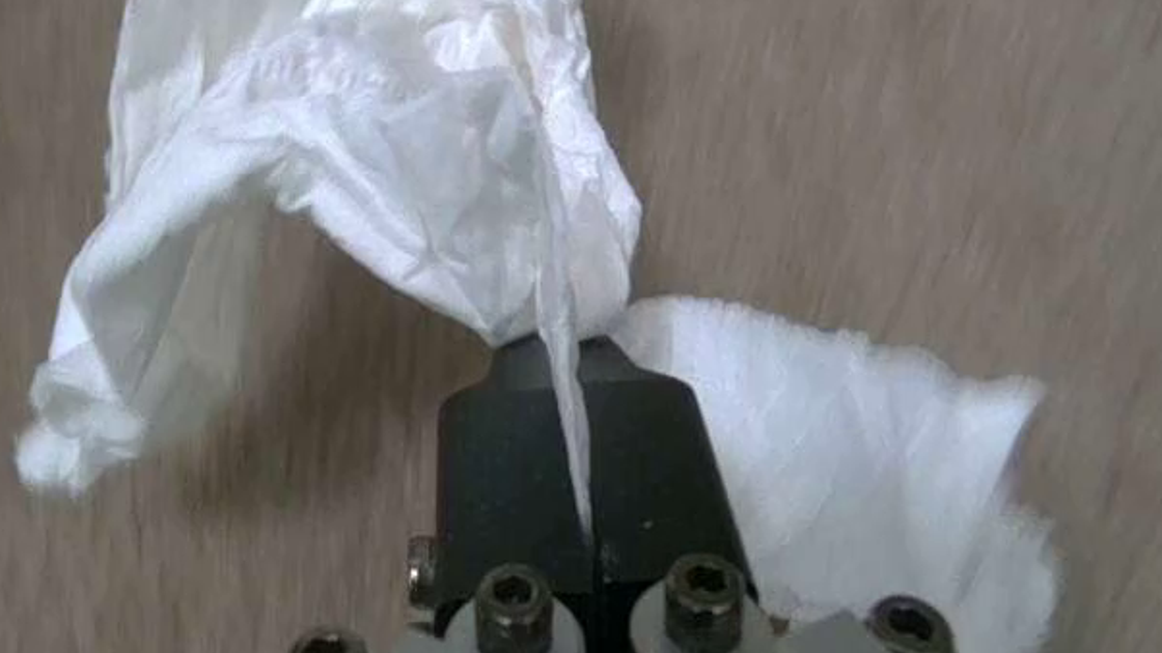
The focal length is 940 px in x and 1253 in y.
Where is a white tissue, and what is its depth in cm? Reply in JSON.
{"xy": [352, 41], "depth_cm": 14.2}
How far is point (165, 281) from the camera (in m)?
0.14
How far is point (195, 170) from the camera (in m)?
0.14
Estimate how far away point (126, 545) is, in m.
0.15
